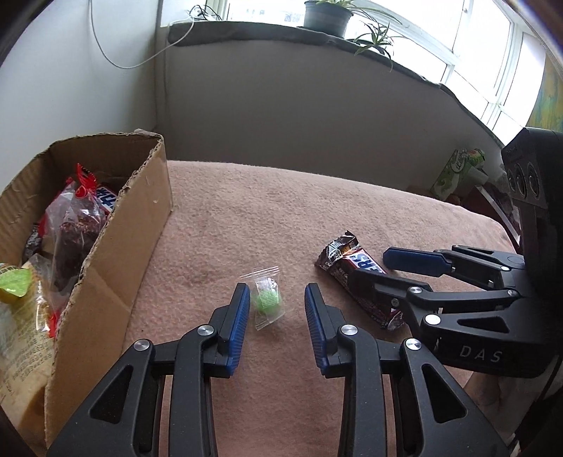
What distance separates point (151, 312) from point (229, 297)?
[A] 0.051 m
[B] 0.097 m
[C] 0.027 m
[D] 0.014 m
A
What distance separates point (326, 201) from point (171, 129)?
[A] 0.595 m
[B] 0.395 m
A
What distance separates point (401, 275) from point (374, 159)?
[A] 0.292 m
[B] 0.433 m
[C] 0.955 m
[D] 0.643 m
D
